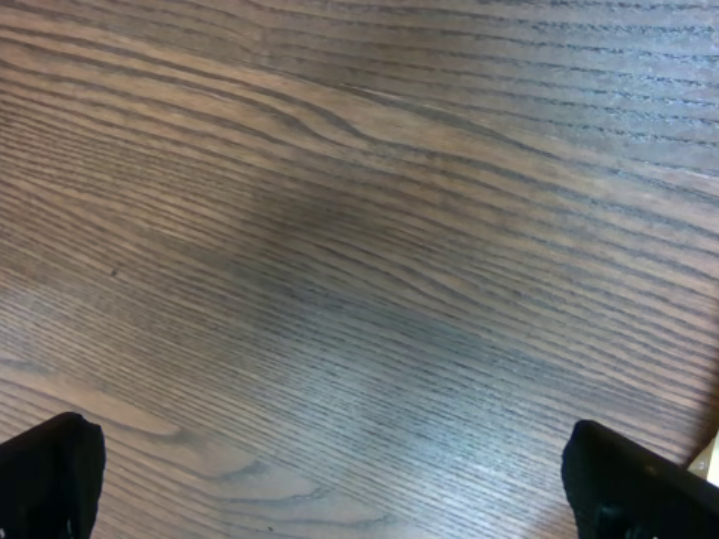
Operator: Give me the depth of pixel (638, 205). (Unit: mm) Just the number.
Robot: 156
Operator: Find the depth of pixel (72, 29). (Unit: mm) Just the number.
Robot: 184
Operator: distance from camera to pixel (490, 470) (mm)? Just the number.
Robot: 193
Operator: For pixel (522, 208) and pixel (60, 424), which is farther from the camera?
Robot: pixel (522, 208)
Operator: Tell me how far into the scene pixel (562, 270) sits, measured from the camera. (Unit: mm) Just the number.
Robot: 167
